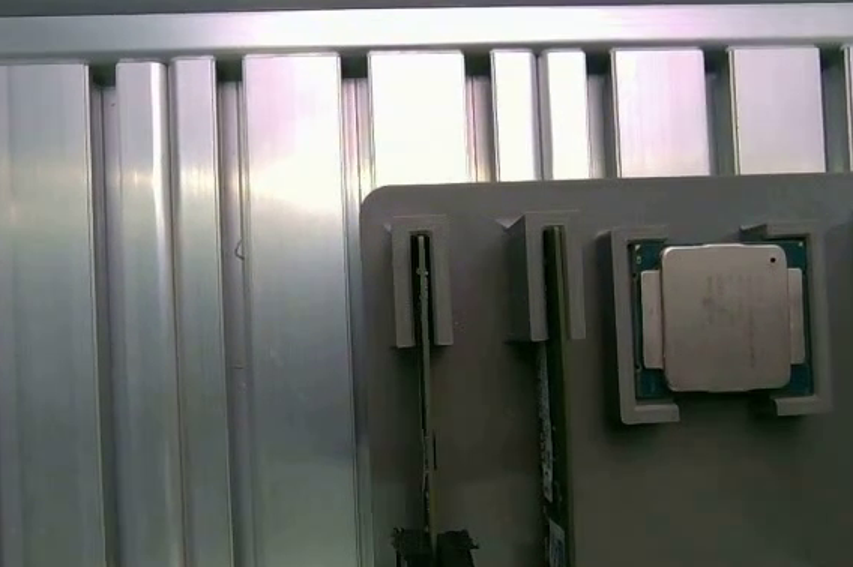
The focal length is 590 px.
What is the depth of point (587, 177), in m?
0.191
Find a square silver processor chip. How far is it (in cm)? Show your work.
Location: (724, 290)
Opposite edges: (724, 244), (727, 390)
Size in the image = √((727 - 724)² + (390 - 244)²) = 146 px
Actual size ≈ 4.2 cm
Depth = focal length × actual size / size in the image = 590 × 4.2 / 146 = 17.0 cm
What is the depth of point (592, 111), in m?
0.196
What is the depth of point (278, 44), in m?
0.188
